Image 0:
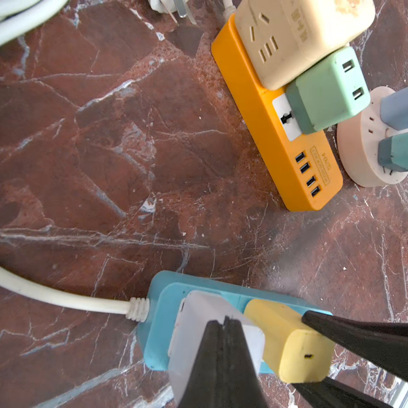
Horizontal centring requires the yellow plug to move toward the left.
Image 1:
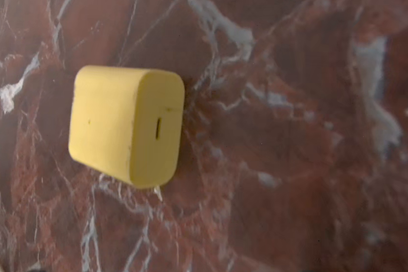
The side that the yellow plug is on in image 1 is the left.
